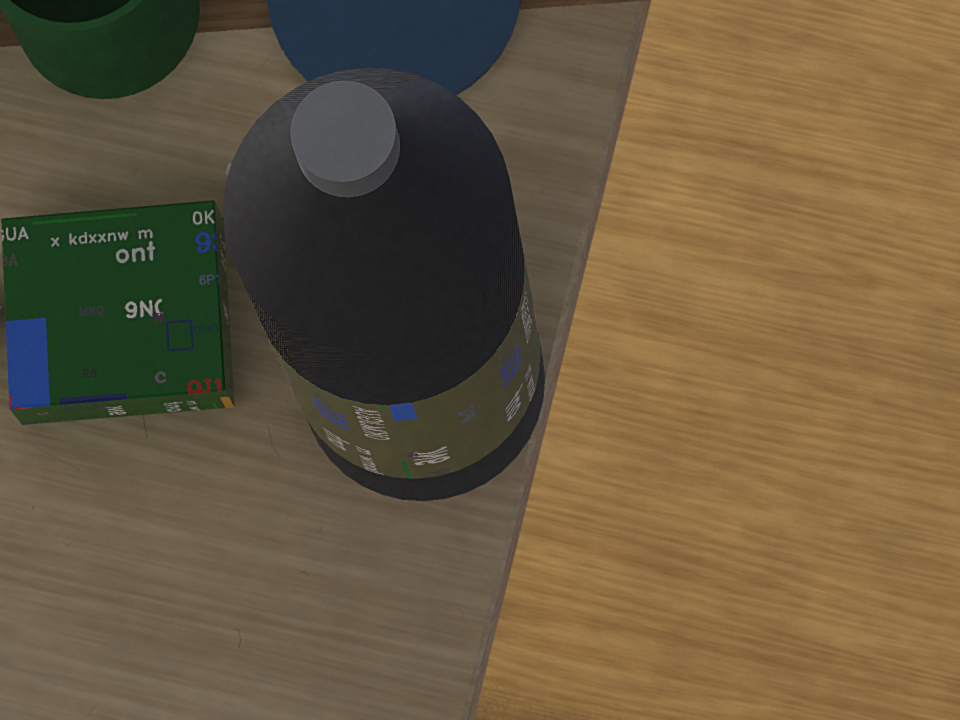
Prompt: the bottle near 390,279 further from lens than the box near 117,313
True or false?
Response: False.

Prompt: Okay, pixel 450,695 versus pixel 397,298: which one's closer to the camera?
Response: Pixel 397,298.

Prompt: Which of pixel 150,84 and pixel 914,18 is at the front, depth-wise?
Response: Pixel 150,84.

Prompt: Please determine whether pixel 250,386 is closer to the camera than pixel 709,512. True or false?
Response: True.

Prompt: Is distance camera to pixel 427,507 smaller than 0.8 meters? True or false?
Response: False.

Prompt: Work out how far the box near 117,313 is from the bottle near 390,279. (in m)
Response: 0.26 meters.

Prompt: how far apart pixel 250,386 and pixel 914,18
(in m)
Response: 1.00 meters.

Prompt: Judging from the image, how far is pixel 397,298 from pixel 450,695 in m?
Response: 0.26 meters.

